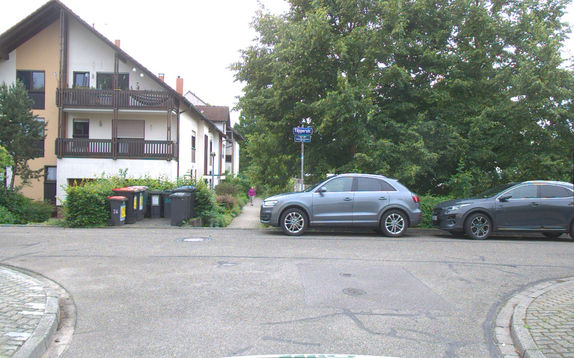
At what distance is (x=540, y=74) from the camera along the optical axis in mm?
15714

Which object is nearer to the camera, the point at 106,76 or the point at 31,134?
the point at 31,134

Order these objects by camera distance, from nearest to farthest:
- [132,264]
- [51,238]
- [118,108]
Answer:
[132,264], [51,238], [118,108]

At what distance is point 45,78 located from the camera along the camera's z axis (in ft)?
95.8

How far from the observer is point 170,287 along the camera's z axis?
6.53 meters

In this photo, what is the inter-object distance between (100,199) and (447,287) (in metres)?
11.0

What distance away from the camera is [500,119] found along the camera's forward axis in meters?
16.9

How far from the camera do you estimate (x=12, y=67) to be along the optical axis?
96.0 ft

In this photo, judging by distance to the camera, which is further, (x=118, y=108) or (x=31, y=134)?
(x=118, y=108)

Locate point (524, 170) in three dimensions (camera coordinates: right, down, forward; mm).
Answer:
(7764, -181, 16121)

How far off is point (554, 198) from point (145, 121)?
77.7 feet

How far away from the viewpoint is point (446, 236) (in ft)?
41.7

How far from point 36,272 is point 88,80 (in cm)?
2445

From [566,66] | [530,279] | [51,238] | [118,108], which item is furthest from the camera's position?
[118,108]

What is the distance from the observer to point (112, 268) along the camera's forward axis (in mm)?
7957

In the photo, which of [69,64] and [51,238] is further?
[69,64]

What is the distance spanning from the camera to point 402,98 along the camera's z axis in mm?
17796

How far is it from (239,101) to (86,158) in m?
14.1

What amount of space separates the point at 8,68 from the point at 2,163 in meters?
12.6

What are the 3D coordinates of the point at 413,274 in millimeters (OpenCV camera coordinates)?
(1923, 1481, 7651)

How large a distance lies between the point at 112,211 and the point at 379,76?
9.76 m

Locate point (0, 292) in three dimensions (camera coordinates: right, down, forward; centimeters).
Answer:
(-353, 135, 586)

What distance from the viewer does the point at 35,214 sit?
24608 mm
